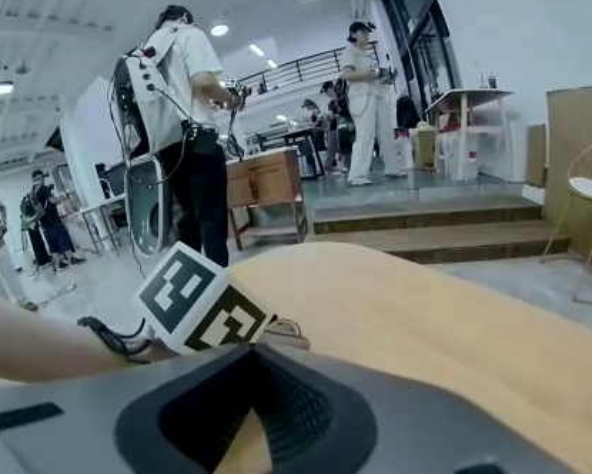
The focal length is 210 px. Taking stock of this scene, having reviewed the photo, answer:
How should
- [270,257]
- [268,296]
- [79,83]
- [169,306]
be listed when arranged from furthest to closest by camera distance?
1. [79,83]
2. [270,257]
3. [268,296]
4. [169,306]

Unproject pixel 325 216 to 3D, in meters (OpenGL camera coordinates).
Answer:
(0.237, 0.162, -1.721)

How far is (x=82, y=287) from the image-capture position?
4.945 feet

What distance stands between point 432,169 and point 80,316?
3.794m

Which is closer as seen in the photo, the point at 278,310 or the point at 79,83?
the point at 278,310

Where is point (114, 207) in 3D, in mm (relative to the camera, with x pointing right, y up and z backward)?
(-2623, 444, -2466)

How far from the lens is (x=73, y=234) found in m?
2.354

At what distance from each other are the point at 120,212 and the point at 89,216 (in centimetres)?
61.4

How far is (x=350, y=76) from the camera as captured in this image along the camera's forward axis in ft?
5.858

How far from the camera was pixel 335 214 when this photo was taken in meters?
1.715

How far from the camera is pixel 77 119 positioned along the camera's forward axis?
2.158m

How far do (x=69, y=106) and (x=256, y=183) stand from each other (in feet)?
12.222

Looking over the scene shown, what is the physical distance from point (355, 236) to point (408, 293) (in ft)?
3.944

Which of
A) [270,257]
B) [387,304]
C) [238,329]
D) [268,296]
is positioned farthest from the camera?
[270,257]

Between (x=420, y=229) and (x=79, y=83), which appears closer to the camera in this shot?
(x=420, y=229)

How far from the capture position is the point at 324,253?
528 millimetres

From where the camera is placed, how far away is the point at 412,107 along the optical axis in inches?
167.50

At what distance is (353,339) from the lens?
27.8 centimetres

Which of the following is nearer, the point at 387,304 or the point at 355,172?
the point at 387,304

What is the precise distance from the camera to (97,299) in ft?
4.232

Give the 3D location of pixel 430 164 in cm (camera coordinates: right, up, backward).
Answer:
(171.2, 88.8, -254.6)

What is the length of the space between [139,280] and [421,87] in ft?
20.169

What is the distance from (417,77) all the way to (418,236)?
16.140 feet
